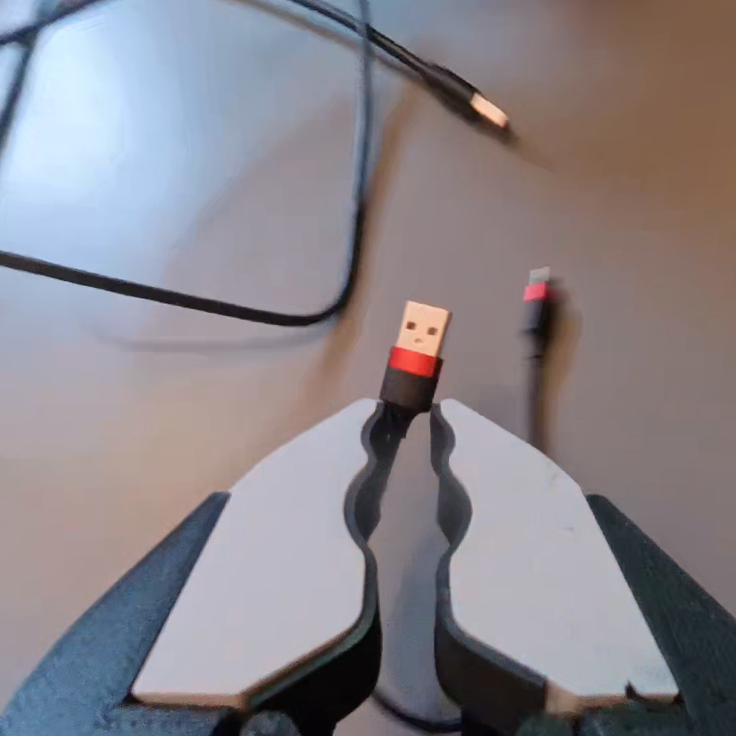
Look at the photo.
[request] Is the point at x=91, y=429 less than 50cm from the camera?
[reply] yes
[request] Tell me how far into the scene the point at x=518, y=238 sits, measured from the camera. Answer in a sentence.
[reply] The camera's distance to the point at x=518, y=238 comes out to 20cm.
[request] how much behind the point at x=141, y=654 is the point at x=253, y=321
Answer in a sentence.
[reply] Behind the point at x=141, y=654, at a greater camera distance, sits the point at x=253, y=321, by 14cm.
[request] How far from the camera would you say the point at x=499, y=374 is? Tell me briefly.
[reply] From the lens, the point at x=499, y=374 is about 19cm away.
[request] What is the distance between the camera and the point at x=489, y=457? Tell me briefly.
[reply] The camera is separated from the point at x=489, y=457 by 10cm.
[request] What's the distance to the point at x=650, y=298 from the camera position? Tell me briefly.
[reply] The point at x=650, y=298 appears at a camera distance of 19cm.
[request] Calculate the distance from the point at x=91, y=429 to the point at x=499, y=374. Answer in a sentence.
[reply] Taking depth into account, the point at x=91, y=429 and the point at x=499, y=374 are 15cm apart.
